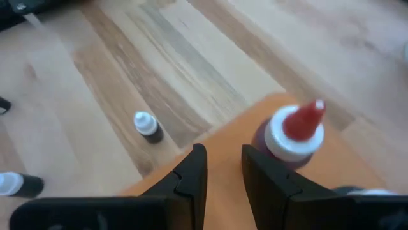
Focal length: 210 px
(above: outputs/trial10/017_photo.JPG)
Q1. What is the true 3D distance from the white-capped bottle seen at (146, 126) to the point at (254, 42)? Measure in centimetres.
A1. 17.3 cm.

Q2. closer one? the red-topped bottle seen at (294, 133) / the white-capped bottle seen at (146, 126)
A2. The red-topped bottle.

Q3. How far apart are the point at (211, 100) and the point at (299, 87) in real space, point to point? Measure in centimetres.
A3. 9.9 cm.

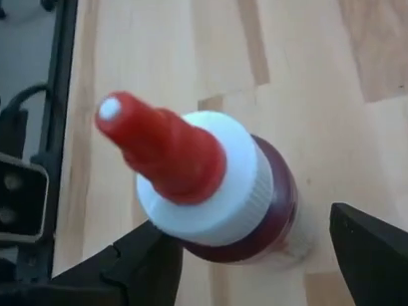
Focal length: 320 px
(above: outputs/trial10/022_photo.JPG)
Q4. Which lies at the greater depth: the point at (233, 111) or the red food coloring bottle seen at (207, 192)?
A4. The point at (233, 111).

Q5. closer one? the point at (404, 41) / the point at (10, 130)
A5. The point at (404, 41).

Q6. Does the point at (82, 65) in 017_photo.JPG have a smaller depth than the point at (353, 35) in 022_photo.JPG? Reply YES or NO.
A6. NO.

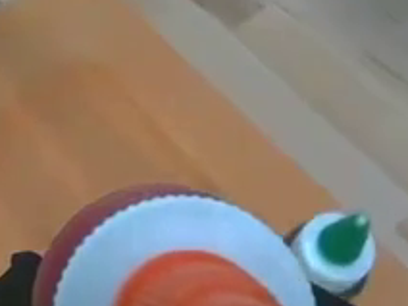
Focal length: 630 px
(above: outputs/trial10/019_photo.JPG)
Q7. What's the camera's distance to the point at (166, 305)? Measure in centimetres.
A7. 6.5 cm.

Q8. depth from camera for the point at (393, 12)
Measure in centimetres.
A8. 41.8 cm.

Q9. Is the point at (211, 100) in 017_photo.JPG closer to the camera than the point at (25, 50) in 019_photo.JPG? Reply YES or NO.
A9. YES.

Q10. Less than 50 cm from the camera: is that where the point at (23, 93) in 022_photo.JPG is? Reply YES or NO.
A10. YES.

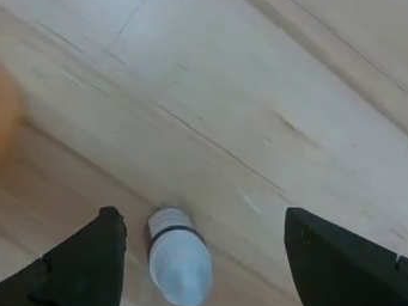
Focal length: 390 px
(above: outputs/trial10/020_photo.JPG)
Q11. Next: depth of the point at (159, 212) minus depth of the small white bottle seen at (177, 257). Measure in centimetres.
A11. 3.2 cm.

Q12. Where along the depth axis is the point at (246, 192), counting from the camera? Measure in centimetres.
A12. 14.8 cm.

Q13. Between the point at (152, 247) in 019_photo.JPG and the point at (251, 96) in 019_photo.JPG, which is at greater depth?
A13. The point at (251, 96) in 019_photo.JPG.

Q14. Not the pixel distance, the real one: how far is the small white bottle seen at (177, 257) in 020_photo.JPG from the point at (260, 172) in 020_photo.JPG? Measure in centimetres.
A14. 5.4 cm.

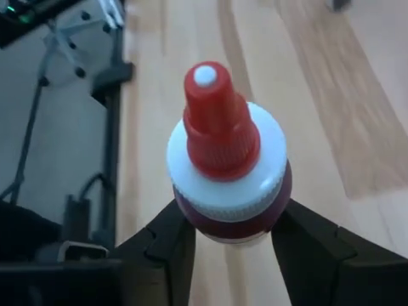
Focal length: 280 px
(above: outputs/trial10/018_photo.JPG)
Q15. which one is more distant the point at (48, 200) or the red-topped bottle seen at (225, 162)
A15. The point at (48, 200).

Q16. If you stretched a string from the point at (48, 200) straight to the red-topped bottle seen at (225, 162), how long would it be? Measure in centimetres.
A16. 179.7 cm.

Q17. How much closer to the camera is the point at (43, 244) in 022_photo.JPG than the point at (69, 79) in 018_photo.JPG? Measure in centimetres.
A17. 182.3 cm.

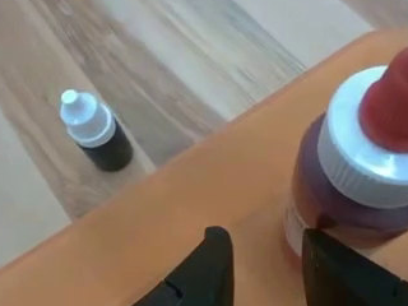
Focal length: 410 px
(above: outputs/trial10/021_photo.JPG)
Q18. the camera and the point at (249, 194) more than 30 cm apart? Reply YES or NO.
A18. NO.

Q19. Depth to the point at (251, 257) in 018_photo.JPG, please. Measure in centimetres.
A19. 18.6 cm.

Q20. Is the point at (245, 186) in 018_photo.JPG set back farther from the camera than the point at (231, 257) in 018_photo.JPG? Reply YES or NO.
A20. NO.

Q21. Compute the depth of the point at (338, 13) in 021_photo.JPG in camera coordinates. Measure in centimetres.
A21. 21.8 cm.

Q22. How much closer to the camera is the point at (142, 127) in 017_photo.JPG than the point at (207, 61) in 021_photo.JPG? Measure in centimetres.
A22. 3.8 cm.

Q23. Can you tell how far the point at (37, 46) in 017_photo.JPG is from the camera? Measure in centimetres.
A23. 26.9 cm.

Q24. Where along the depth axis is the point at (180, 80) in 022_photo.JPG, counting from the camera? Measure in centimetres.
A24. 20.1 cm.

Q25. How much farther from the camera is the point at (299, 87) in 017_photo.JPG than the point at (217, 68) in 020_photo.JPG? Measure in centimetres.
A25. 9.0 cm.

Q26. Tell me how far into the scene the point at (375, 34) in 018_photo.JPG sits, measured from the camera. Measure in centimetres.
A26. 21.3 cm.

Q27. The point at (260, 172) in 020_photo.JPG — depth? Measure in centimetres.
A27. 14.8 cm.

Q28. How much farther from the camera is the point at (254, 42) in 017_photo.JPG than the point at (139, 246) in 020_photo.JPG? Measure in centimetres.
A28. 11.8 cm.

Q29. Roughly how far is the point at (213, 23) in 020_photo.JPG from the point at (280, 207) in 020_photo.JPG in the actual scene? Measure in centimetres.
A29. 7.3 cm.

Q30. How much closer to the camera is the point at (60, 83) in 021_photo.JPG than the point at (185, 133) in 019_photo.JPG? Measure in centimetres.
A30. 14.9 cm.

